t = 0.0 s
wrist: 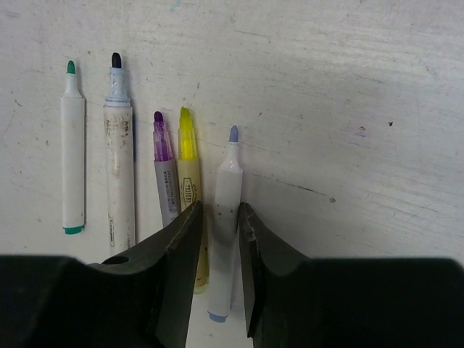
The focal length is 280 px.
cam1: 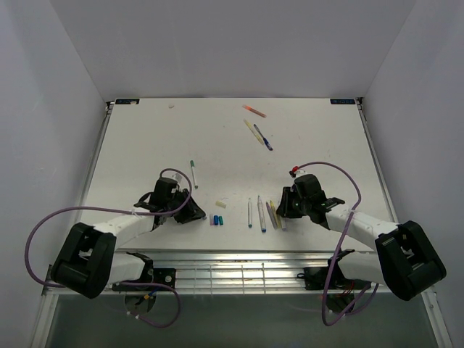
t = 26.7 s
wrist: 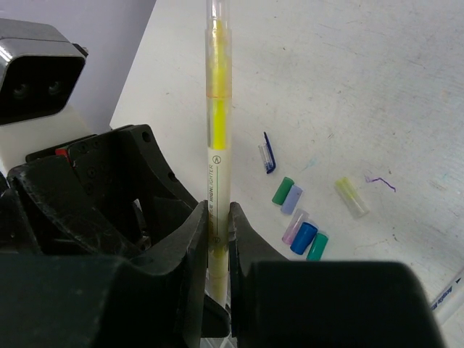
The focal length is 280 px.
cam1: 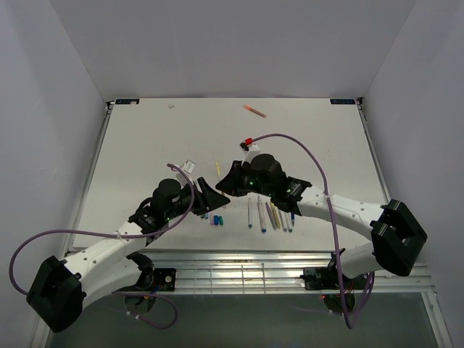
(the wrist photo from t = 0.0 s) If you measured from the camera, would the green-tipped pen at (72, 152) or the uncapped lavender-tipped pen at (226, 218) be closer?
The uncapped lavender-tipped pen is the nearer one.
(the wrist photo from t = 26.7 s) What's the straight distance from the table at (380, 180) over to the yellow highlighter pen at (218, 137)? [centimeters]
20.0cm or so.
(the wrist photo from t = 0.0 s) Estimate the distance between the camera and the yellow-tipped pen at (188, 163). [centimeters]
Its depth is about 14.4cm.
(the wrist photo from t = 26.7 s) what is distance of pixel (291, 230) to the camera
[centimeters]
The camera is 30.1cm from pixel (291, 230).
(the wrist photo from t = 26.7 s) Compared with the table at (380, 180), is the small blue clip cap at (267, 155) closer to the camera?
no
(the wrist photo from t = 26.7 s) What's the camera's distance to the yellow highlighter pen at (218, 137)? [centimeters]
Looks like 11.2cm.
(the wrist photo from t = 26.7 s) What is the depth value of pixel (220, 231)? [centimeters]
13.1cm, roughly.
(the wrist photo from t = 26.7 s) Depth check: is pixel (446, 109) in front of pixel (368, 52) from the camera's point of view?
yes
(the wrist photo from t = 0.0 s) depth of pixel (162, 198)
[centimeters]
Around 15.6cm.
